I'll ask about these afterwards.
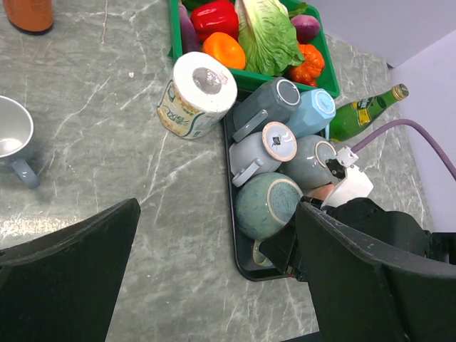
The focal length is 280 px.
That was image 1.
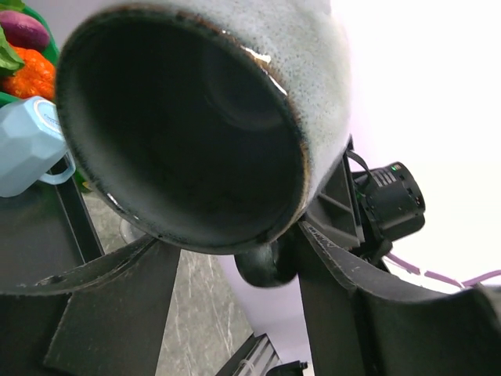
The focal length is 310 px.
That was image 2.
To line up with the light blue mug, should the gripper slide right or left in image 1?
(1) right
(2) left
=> (2)
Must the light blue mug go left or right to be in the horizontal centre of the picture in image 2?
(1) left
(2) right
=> (2)
